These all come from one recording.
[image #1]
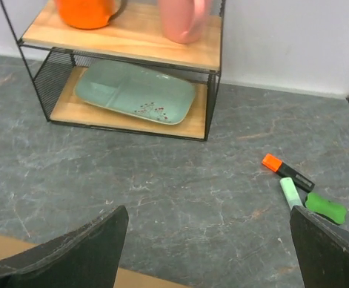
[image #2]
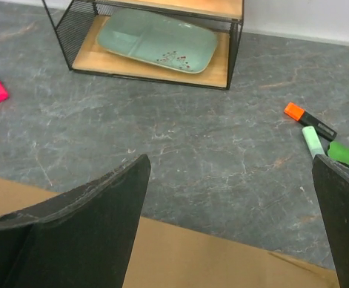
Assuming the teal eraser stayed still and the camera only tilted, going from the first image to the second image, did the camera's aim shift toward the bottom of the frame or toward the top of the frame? toward the bottom of the frame
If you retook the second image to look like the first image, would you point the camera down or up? up
